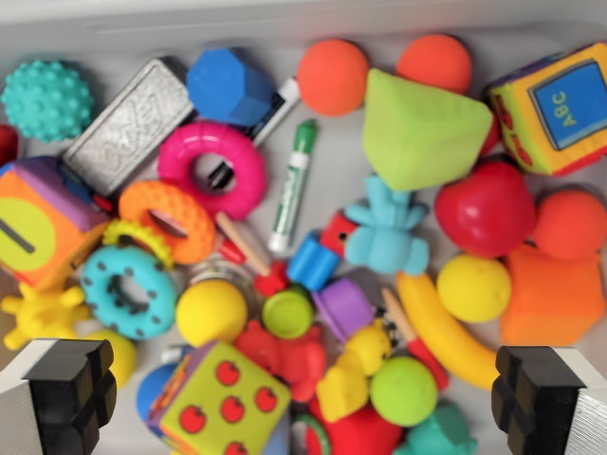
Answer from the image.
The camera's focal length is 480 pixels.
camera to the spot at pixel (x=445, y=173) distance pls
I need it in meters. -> Around 0.391 metres
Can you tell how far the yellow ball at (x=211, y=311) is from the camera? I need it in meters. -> Around 0.418 metres
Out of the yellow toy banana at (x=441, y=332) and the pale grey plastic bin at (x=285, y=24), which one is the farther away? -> The yellow toy banana
